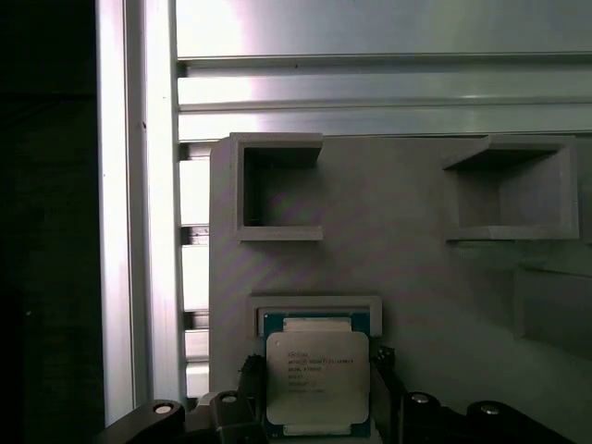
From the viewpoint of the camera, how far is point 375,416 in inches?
5.43

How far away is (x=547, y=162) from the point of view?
0.140 meters

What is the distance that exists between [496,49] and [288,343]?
0.173 metres

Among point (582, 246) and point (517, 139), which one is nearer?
point (517, 139)

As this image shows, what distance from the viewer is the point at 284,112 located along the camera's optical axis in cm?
17.7

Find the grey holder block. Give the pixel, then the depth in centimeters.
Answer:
[416,241], 17.0 centimeters

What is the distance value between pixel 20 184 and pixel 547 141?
1.204 m

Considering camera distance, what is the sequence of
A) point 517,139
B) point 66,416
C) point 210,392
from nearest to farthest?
point 517,139 < point 210,392 < point 66,416

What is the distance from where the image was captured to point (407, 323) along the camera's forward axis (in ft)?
0.554

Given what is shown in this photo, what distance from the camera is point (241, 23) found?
17.6cm

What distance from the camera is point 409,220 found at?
0.170m

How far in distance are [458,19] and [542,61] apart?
0.048 m

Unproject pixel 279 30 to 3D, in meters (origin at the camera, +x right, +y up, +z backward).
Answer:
(-0.007, 0.096, -0.177)

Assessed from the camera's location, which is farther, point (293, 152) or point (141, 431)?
point (293, 152)

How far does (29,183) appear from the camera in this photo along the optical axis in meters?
0.991

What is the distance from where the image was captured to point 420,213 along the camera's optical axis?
0.170 m

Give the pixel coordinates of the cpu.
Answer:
(317, 374)

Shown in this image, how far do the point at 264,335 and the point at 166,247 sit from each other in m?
0.062

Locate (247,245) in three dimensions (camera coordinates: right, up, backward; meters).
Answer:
(-0.022, -0.008, -0.168)
